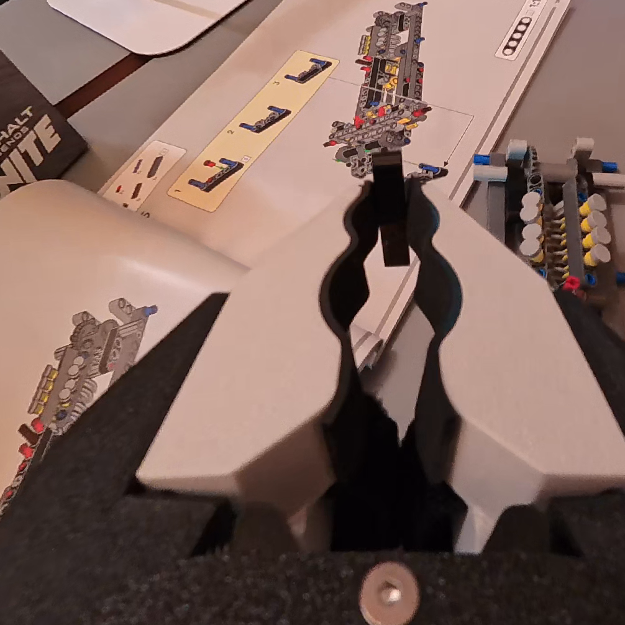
1. i need the depth for the spot at pixel [469, 22]
293 millimetres.
2. Say the depth of the spot at pixel [332, 95].
293 millimetres.
3. Estimate the true distance between the spot at pixel [469, 22] and the spot at pixel [204, 270].
233 millimetres.
4. Tell me the distance from the camera to the spot at pixel [217, 410].
79 millimetres.
5. is the camera less than 200 millimetres away from the spot at pixel [347, 367]
Yes.
6. For my depth test, please say which of the spot at pixel [116, 20] and the spot at pixel [204, 270] is the farther object.
The spot at pixel [116, 20].
